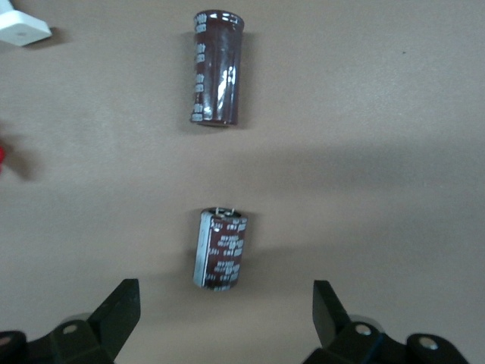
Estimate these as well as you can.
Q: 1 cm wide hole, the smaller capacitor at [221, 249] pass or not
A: No
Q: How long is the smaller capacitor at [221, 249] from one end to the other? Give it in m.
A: About 0.052 m
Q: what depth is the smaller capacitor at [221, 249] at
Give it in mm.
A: About 178 mm
